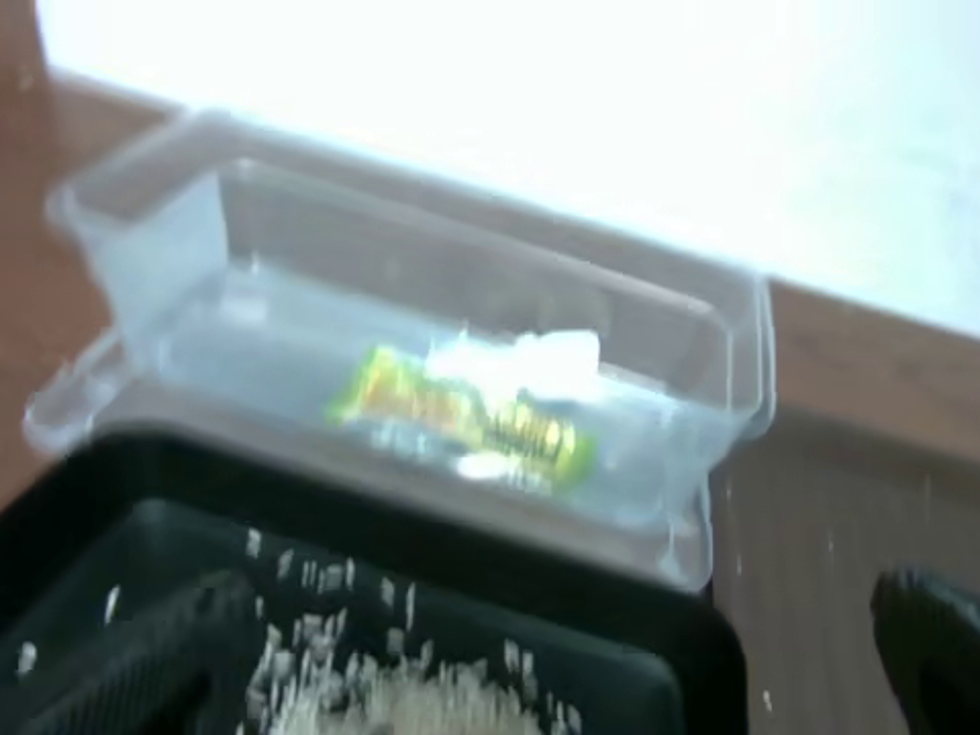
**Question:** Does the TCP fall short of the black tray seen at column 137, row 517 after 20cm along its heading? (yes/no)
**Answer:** no

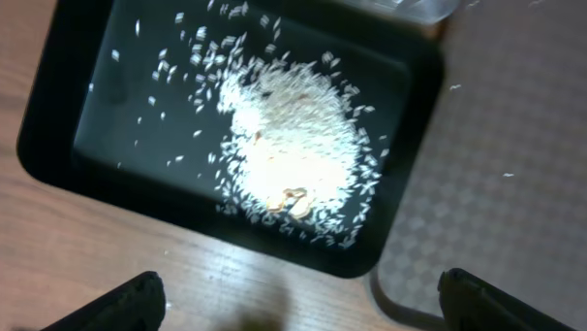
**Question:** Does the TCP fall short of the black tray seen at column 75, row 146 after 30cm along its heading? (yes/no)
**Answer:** no

